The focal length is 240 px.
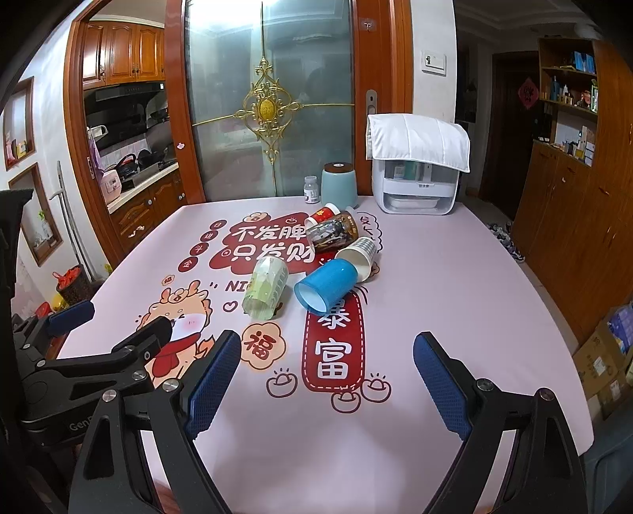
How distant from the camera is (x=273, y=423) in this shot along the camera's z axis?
0.267 metres

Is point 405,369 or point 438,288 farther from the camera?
point 438,288

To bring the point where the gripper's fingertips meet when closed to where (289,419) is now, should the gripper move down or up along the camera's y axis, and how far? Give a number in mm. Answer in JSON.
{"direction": "down", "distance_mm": 157}

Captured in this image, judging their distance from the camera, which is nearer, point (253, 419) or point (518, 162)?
point (253, 419)

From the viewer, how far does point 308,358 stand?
0.350 m

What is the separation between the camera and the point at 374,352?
13.91 inches

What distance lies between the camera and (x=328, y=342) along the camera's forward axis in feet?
1.219

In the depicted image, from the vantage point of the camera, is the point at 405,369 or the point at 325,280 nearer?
the point at 405,369

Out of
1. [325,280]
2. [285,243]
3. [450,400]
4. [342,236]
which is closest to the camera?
[450,400]

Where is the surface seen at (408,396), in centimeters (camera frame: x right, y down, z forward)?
(11.3, 17.3, 29.2)

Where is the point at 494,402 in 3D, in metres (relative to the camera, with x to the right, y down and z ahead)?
(0.062, 0.049, 0.065)

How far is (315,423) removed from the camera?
26.9cm

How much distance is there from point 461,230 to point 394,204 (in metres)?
0.221

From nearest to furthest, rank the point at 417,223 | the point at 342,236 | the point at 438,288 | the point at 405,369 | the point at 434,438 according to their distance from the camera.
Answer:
the point at 434,438, the point at 405,369, the point at 438,288, the point at 342,236, the point at 417,223

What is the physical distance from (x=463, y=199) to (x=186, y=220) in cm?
321.4

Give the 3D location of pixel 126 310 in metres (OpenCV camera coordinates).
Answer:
(-0.468, 0.091, 0.416)

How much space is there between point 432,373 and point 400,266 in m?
0.433

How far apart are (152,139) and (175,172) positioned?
2.173 ft

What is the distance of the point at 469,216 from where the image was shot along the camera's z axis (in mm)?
713

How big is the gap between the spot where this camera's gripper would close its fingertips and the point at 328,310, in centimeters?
29.5

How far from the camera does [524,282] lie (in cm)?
45.3

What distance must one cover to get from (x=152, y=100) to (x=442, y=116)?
8.601ft

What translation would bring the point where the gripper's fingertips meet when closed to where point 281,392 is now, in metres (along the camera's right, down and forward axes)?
(-0.066, 0.132, 0.175)

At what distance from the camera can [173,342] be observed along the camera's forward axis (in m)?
0.361

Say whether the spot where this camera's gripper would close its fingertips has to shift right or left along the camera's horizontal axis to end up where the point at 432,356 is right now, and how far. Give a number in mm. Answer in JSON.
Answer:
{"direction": "right", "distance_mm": 47}

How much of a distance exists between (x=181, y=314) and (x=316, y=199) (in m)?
0.551

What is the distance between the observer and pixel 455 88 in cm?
56.4
